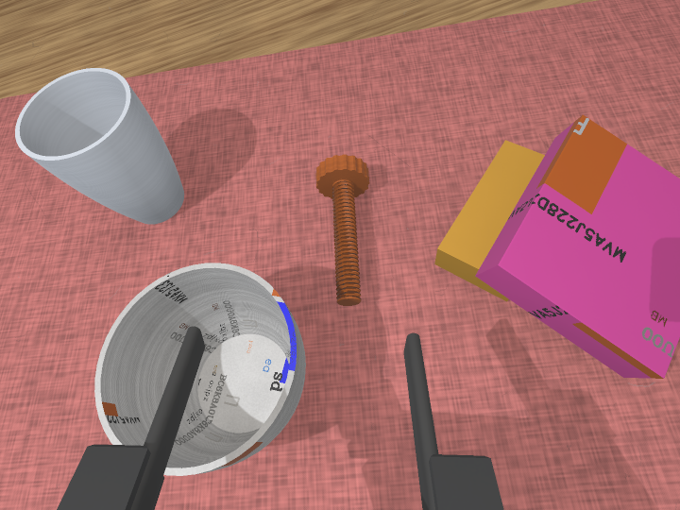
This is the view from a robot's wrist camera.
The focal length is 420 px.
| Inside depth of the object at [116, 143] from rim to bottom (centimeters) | 6.9 |
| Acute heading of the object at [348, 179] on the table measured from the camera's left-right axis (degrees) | 88 |
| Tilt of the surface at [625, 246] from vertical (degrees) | 72 |
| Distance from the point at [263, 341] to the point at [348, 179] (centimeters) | 9.4 |
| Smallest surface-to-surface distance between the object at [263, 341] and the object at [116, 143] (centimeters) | 6.3 |
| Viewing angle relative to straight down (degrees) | 26 |
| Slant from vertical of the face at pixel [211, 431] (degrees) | 28 |
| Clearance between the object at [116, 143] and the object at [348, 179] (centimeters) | 7.9 |
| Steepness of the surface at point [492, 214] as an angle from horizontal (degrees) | 0 |
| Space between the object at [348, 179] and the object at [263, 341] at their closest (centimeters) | 2.4 |
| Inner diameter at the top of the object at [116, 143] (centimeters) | 5.0 |
